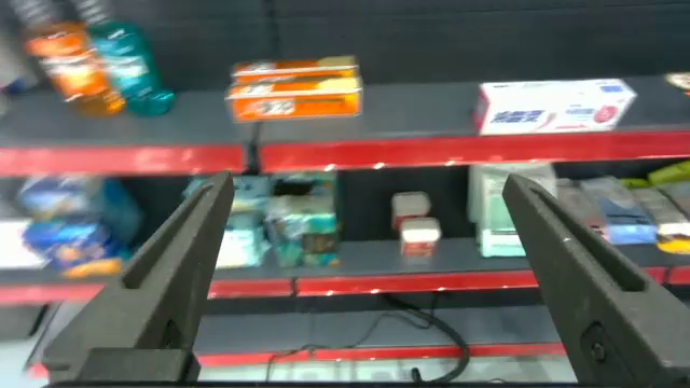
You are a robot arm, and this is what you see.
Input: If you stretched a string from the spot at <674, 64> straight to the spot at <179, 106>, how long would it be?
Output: Roughly 0.855 metres
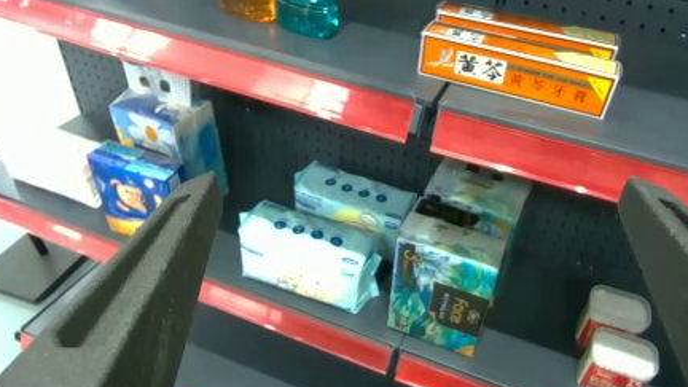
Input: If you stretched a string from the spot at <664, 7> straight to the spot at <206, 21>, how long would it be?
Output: Roughly 0.532 metres
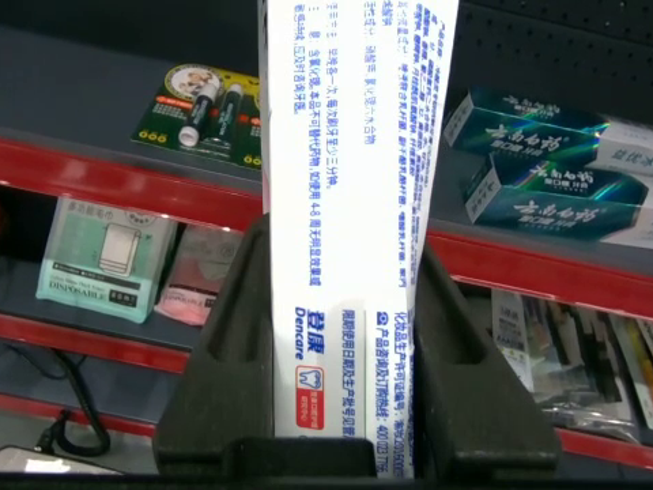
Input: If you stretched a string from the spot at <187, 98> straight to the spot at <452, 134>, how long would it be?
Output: Roughly 0.251 metres
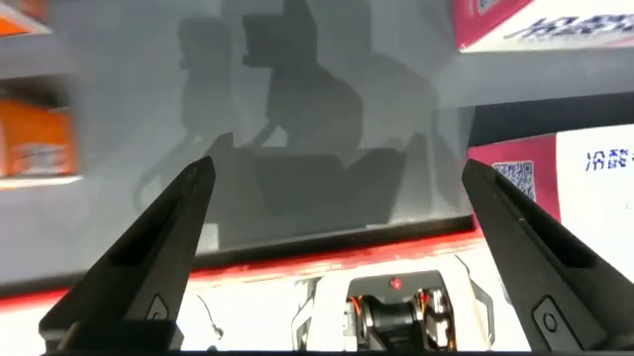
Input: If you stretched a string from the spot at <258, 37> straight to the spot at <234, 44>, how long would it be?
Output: Roughly 0.012 metres
